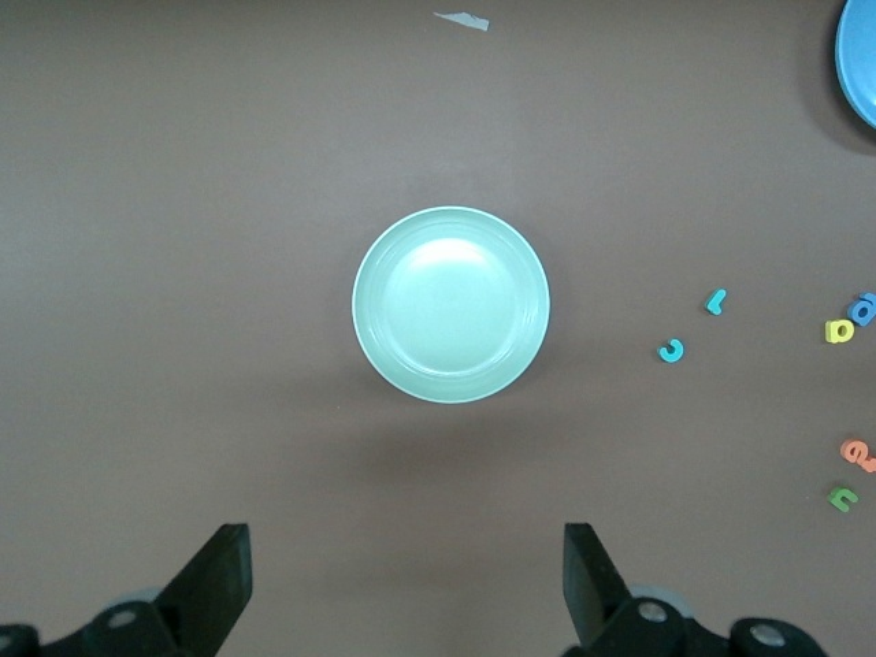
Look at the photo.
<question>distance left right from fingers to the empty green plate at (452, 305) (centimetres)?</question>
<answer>Roughly 2.0 centimetres right.</answer>
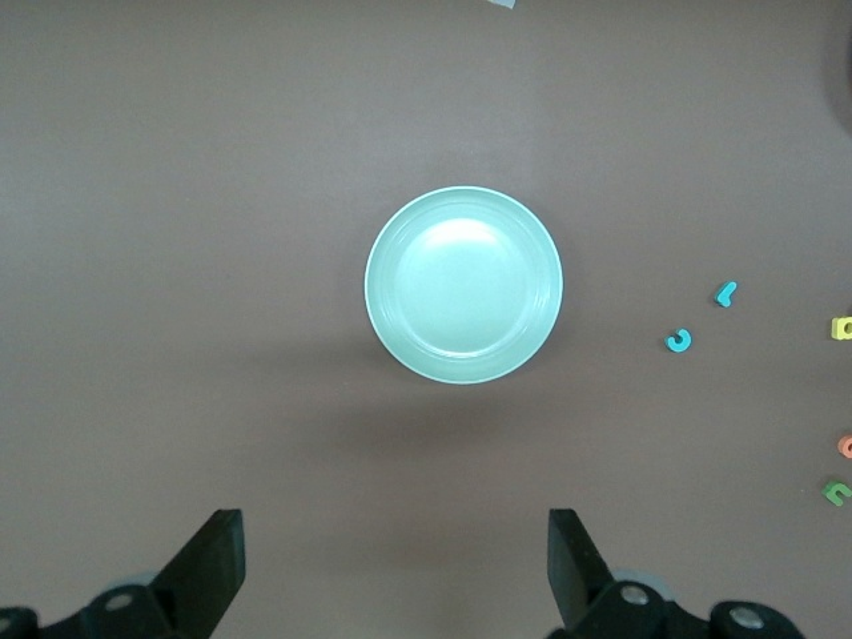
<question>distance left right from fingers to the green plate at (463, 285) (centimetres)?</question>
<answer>Roughly 4.4 centimetres right.</answer>
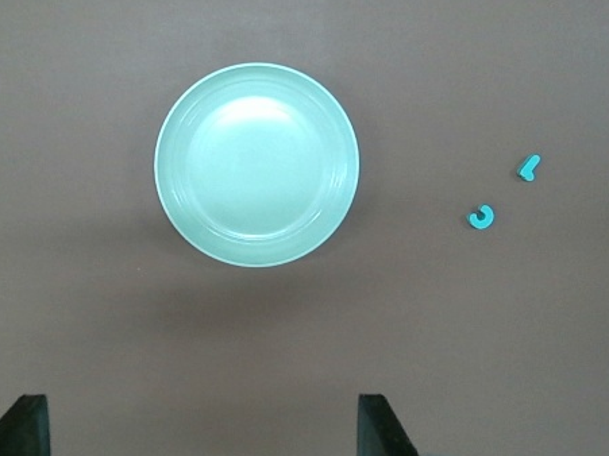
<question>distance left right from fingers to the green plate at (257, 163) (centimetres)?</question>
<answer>Roughly 2.9 centimetres right.</answer>
